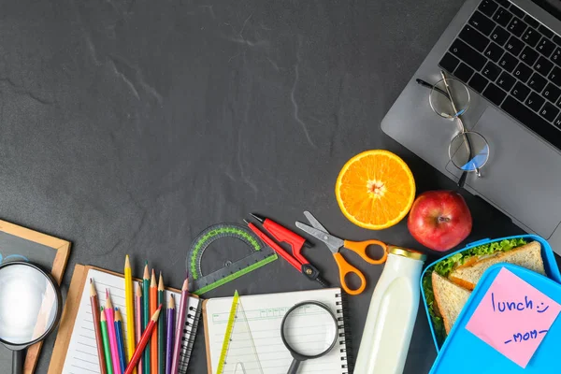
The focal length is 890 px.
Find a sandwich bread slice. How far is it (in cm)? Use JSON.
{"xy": [509, 257], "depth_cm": 102.3}
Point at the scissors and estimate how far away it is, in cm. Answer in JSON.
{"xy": [348, 245], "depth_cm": 107.1}
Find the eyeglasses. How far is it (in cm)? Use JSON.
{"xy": [465, 140], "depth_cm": 103.8}
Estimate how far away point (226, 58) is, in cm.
110.7
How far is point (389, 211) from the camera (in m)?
1.041
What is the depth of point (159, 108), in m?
1.108
